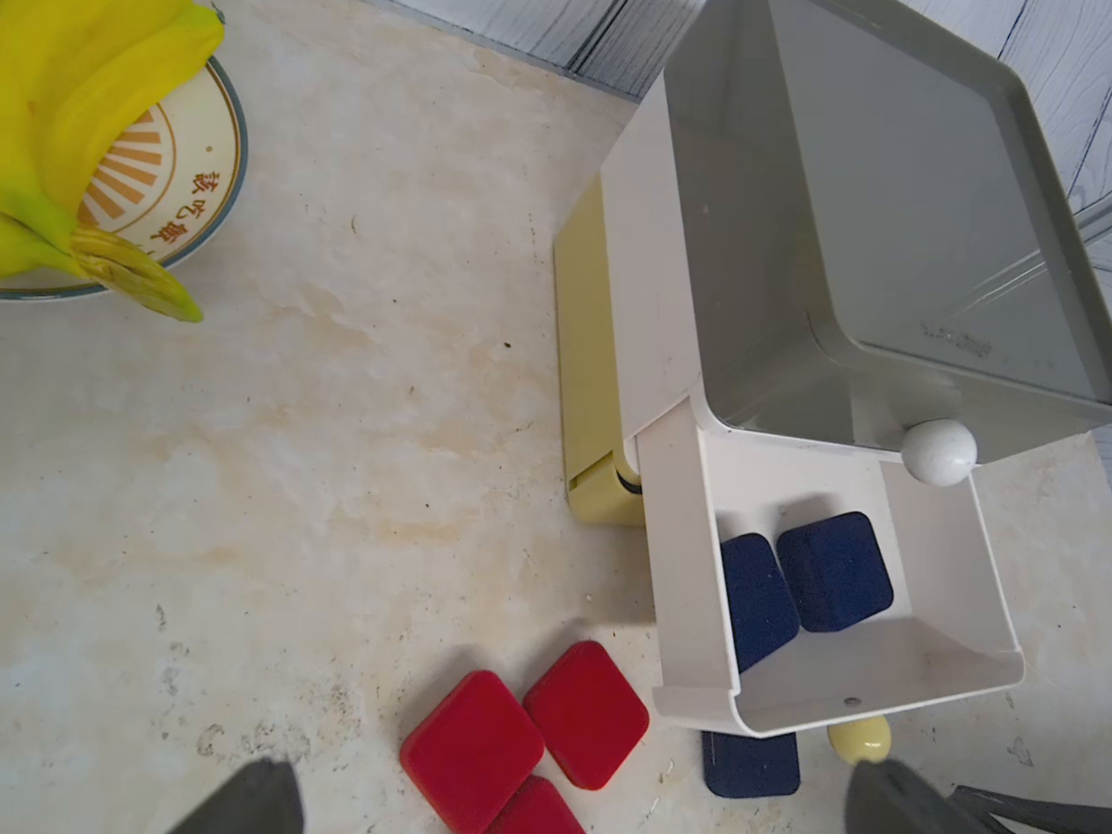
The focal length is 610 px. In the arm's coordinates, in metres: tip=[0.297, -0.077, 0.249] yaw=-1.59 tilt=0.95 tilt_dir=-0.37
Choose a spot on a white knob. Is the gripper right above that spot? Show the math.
White knob: pixel (937, 442)
Where the gripper would land: (343, 732)
Offset right in the picture ≈ 0.205 m
Offset up in the picture ≈ 0.107 m
Picture right, in the arm's axes = (cos(yaw), sin(yaw)) = (cos(-1.59), sin(-1.59)) = (-0.019, -1.000)
Picture up, in the arm's axes = (-sin(yaw), cos(yaw)) = (1.000, -0.019)
Move = offset right · picture right + offset up · picture up = 0.205 · (-0.019, -1.000) + 0.107 · (1.000, -0.019) = (0.103, -0.207) m
Target = tip + move = (0.297, -0.077) + (0.103, -0.207) = (0.400, -0.284) m
Length of the move = √(0.103² + (-0.207)²) = 0.231 m
Lined up (within 0.02 m)? 0.231 ≥ 0.02, so no
